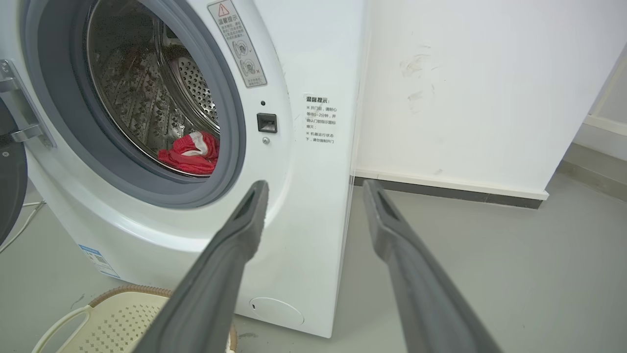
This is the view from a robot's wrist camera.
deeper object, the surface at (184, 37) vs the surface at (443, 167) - the surface at (443, 167)
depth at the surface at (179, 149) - 48.0 centimeters
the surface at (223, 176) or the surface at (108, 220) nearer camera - the surface at (223, 176)
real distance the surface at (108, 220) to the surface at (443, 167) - 95.3 centimeters
